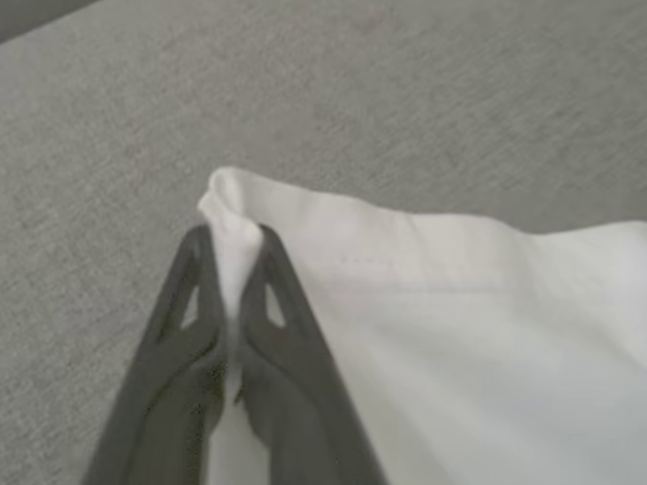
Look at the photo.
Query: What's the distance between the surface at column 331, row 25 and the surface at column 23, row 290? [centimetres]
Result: 11.3
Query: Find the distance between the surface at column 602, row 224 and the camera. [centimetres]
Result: 16.3
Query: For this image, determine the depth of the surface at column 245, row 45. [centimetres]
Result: 18.2
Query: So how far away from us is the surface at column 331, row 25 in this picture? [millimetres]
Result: 188
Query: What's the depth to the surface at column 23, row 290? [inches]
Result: 5.5
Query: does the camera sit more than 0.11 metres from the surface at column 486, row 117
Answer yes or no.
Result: yes
